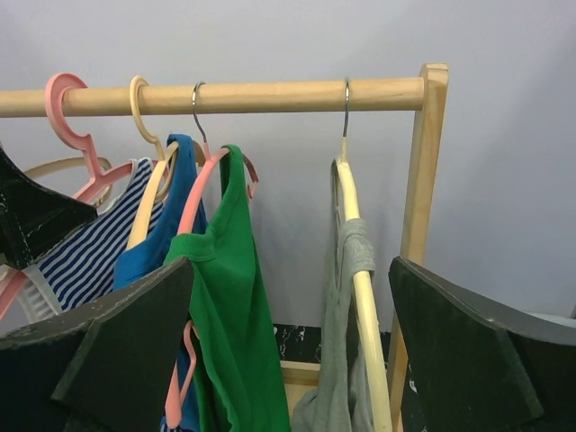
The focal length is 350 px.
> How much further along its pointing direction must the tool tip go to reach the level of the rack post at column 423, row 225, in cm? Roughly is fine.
Around 14 cm.
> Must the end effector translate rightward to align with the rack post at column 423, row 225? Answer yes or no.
Yes.
